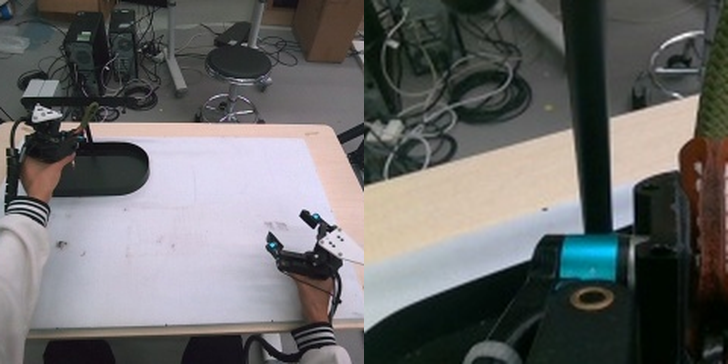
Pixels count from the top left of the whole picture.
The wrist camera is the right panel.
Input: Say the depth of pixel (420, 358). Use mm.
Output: Estimated at 242 mm.
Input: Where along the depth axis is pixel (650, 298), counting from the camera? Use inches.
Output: Close to 3.0 in.
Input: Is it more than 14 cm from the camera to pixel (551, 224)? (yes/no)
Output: Yes.
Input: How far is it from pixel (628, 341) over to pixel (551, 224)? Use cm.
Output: It's about 23.8 cm.
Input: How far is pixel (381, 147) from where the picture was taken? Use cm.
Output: It's about 145.7 cm away.
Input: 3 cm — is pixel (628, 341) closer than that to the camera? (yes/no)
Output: No.
